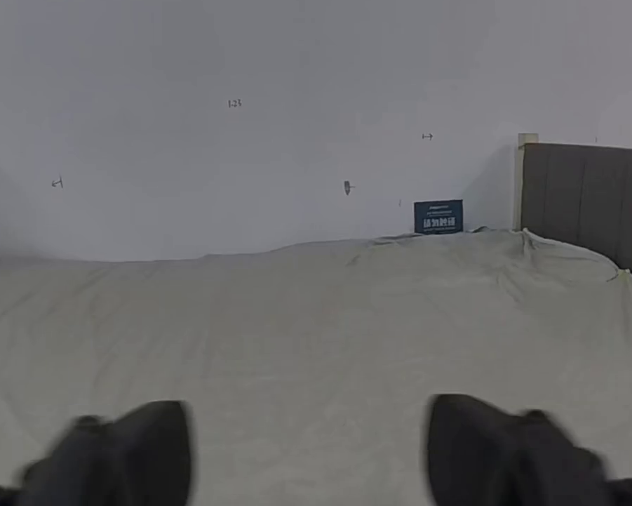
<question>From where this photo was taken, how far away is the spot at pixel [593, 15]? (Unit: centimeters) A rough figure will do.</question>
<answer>114 cm</answer>
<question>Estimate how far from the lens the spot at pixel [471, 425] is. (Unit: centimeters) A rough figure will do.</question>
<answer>9 cm</answer>
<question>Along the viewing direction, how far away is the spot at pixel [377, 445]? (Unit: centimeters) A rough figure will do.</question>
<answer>42 cm</answer>
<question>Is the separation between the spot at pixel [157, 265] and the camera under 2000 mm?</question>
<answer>Yep</answer>
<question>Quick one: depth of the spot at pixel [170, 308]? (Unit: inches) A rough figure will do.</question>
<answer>32 in</answer>
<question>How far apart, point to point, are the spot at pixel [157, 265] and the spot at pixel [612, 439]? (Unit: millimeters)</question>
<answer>1127 mm</answer>
